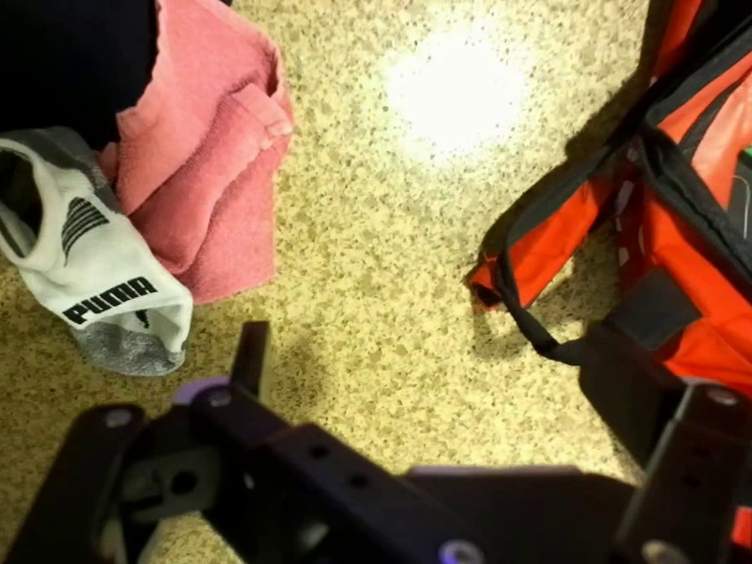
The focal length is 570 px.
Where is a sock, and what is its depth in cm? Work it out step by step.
Location: (94, 275)
Opposite edges: (29, 288), (129, 220)
Span in the image = sqrt((129 - 29)^2 + (288 - 220)^2) = 121 px
Real span ≈ 6.6 cm
Distance = focal length * real span / span in the image = 570 * 6.6 / 121 = 31.1 cm
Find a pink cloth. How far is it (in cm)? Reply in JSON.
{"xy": [205, 128], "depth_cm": 32.5}
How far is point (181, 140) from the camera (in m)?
0.307
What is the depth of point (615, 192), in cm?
36.8
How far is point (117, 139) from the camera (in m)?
0.303
